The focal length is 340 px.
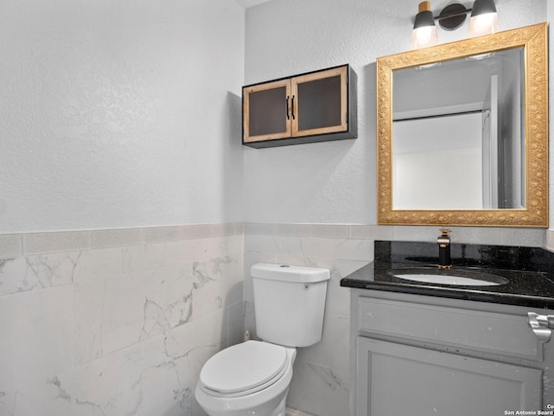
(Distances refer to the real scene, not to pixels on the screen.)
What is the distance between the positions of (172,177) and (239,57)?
98 centimetres

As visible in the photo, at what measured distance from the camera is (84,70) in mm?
1324

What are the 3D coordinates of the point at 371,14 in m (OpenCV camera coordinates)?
(0.51, -1.05, 1.86)

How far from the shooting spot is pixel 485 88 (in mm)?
1618

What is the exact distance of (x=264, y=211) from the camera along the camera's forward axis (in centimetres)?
217

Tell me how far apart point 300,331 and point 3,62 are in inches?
65.5

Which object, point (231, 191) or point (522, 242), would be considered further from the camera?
point (231, 191)

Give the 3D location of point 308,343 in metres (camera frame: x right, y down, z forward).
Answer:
(0.17, 0.72, 1.83)

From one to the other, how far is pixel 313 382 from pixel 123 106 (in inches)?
69.5

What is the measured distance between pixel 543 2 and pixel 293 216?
154cm

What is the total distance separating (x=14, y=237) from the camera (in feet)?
3.70

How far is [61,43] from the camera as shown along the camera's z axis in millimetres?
1255

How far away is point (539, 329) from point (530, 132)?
1.15 m

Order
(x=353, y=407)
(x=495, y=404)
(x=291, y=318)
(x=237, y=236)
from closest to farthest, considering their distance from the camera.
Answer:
(x=495, y=404), (x=353, y=407), (x=291, y=318), (x=237, y=236)

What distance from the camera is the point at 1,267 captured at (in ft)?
3.59

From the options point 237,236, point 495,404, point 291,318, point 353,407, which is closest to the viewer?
point 495,404

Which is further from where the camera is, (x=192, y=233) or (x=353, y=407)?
(x=192, y=233)

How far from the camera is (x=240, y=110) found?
7.28 ft

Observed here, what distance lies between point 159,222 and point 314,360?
46.2 inches

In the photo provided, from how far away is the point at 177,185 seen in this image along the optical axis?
1745 mm

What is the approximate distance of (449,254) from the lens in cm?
160

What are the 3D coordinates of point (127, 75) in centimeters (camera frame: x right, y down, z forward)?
(-65, -58, 150)
